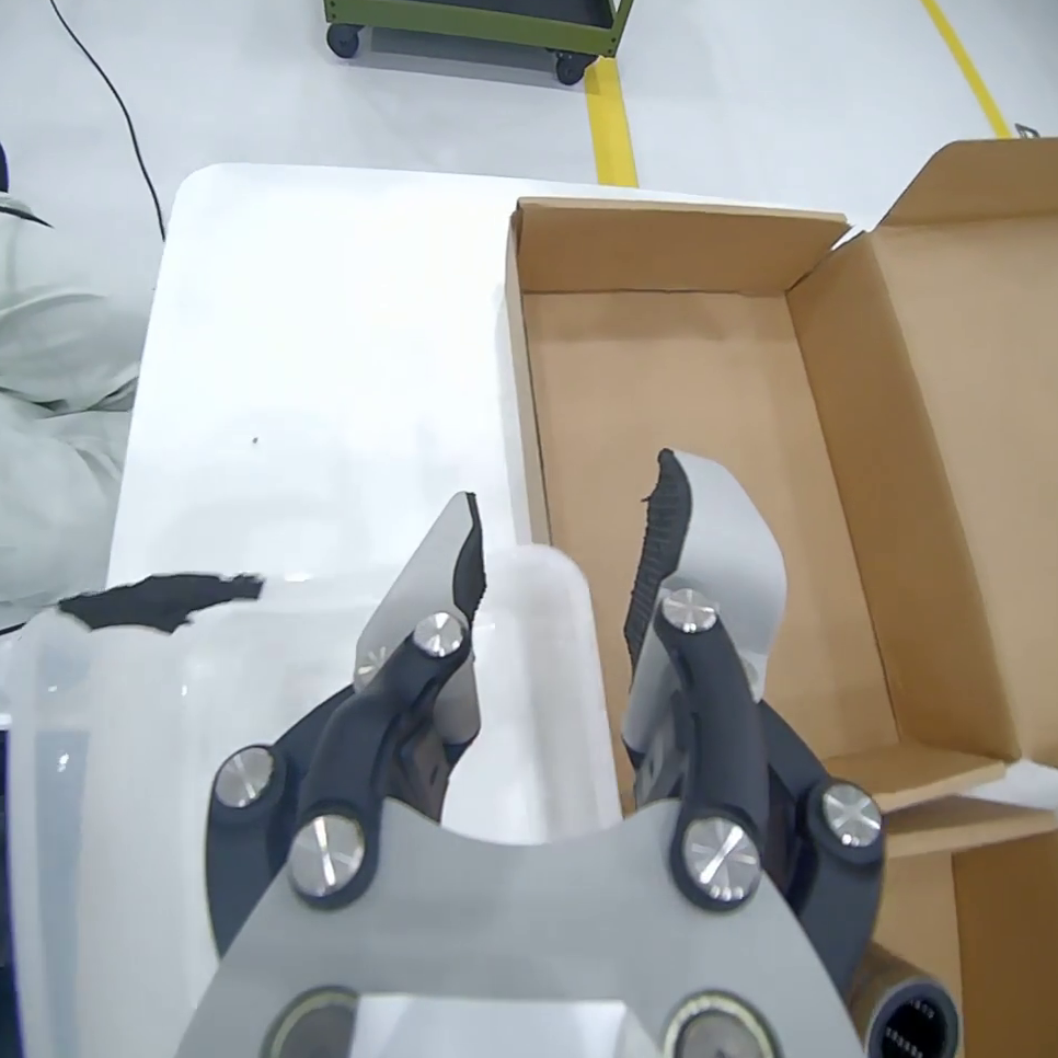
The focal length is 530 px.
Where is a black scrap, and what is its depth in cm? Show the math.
Location: (154, 597)
Endpoints: (64, 613), (258, 596)
Span in pixels = sqrt((258 - 64)**2 + (613 - 596)**2) = 195 px
True span ~ 6.2 cm
Depth = focal length * true span / span in pixels = 530 * 6.2 / 195 = 16.9 cm
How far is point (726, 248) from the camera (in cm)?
31.6
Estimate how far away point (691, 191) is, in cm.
113.5
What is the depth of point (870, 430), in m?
0.309
